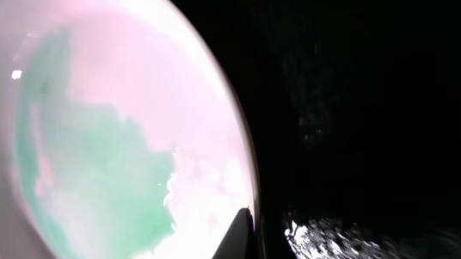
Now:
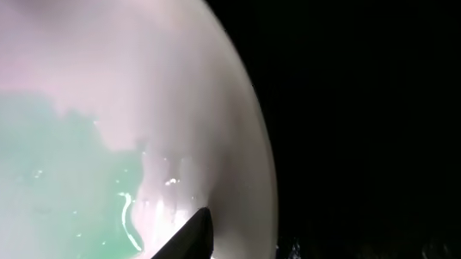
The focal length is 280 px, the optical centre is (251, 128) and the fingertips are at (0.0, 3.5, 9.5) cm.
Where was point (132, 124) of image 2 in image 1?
[168, 132]
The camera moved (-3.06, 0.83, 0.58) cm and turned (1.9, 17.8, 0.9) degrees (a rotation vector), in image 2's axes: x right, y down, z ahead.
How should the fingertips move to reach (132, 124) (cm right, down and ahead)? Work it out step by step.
Same point in image 1: (168, 132)
Lens distortion: small
Corrected for the turn = (168, 132) rotated by (-1.9, -17.8, -0.9) degrees = (60, 145)
Disparity in x = 60 - 132 = -72 px
Pixels from centre = 60 - 251 = -191 px
Depth = (focal length × move right - pixels from centre × move ahead) / disparity = (280 × (-3.06) - (-191) × 0.58) / (-72) = (-856.8 - (-110.78)) / (-72) = -746.02 / (-72) = 10.4 cm
Right of the camera = (x - centre x) × depth / focal length = (132 - 251) × 10.4 / 280 = -4.4 cm
Down from the camera = (y - centre y) × depth / focal length = (124 - 128) × 10.4 / 280 = -0.1 cm
From the fingertips = (right, down, depth) - fingertips = (-4.4, -0.1, 10.4) - (0.0, 3.5, 9.5) = (-4.4, -3.6, 0.9) cm
Between the fingers? no
